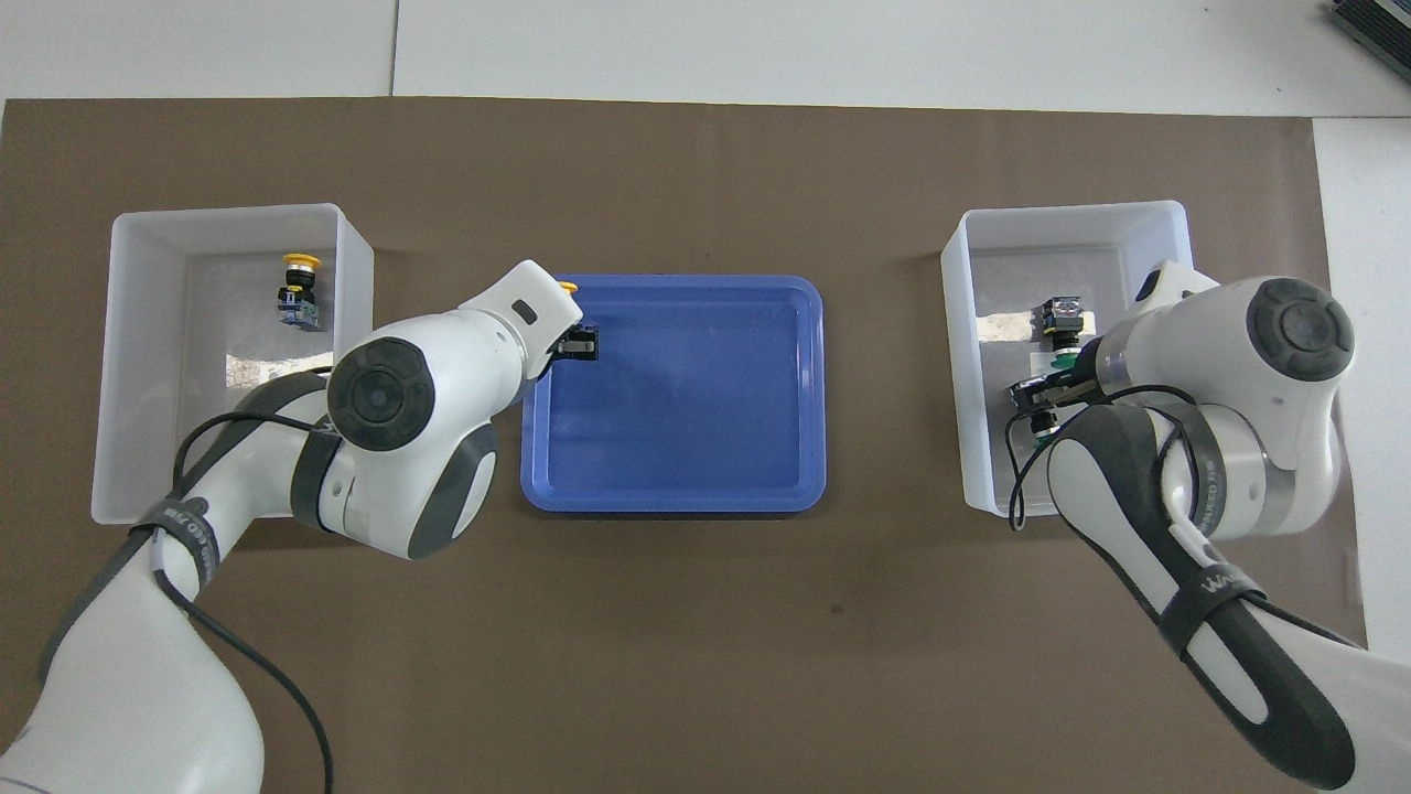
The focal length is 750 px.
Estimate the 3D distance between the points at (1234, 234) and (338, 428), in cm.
99.2
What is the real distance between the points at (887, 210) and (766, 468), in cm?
34.7
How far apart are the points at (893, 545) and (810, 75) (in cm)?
58.0
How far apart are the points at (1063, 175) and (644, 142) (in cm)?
51.5
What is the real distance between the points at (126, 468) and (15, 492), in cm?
18.0
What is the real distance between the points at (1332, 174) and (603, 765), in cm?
111.0
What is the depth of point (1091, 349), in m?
0.678
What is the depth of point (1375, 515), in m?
0.862
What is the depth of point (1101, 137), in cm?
93.0
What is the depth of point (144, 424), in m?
0.831
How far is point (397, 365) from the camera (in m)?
0.471
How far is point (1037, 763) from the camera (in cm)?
82.7
